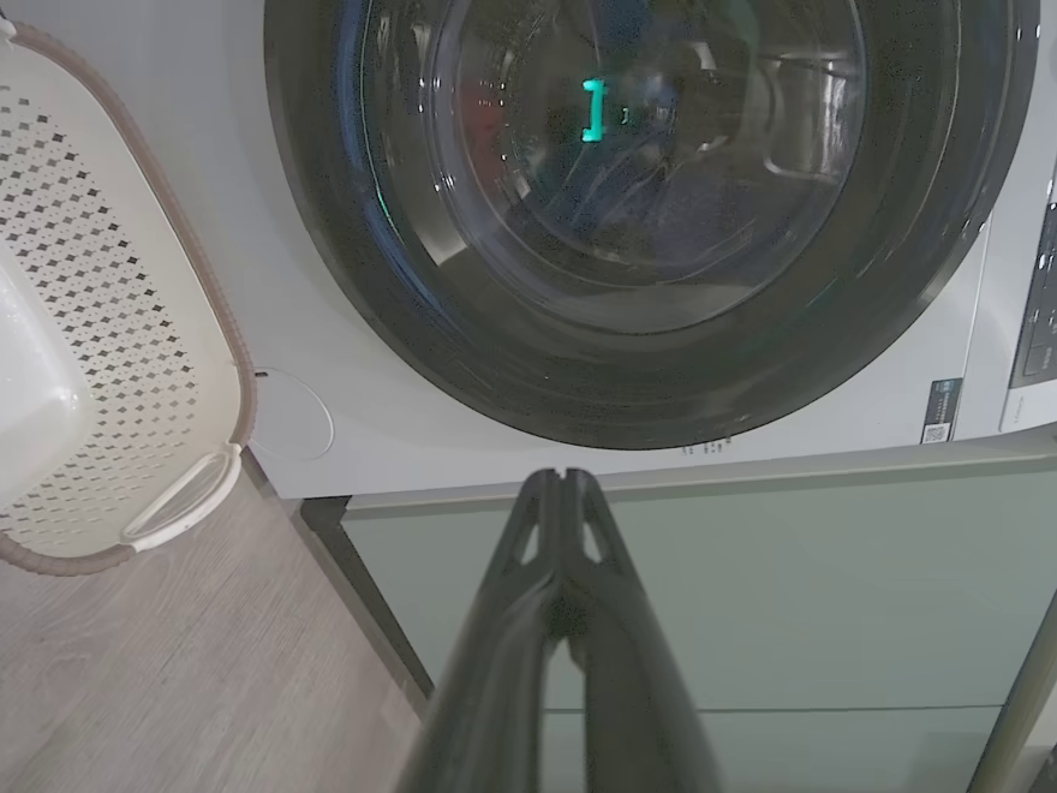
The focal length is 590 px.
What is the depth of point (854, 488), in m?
0.553
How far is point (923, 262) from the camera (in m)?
0.403
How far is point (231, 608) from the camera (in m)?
0.623
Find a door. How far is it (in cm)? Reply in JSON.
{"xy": [417, 355], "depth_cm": 48.3}
